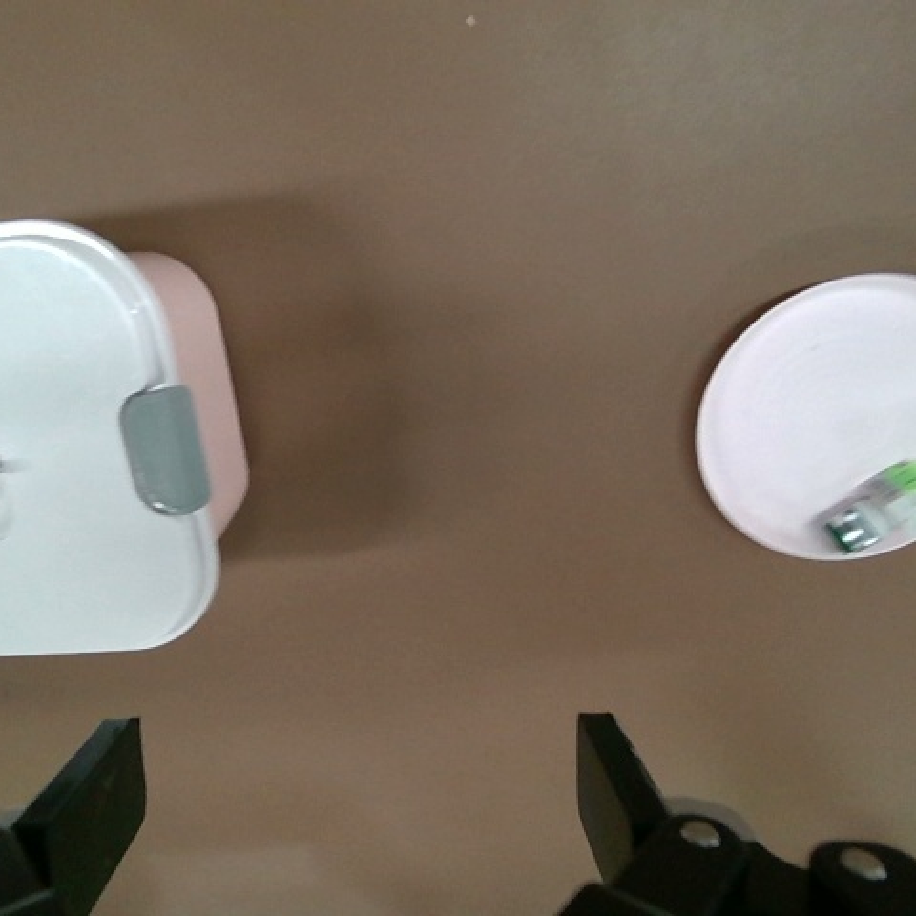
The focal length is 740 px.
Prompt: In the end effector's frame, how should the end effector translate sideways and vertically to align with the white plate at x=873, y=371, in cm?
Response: right by 30.5 cm / up by 8.1 cm

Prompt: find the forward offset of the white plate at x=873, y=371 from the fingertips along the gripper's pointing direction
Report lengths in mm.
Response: 304 mm

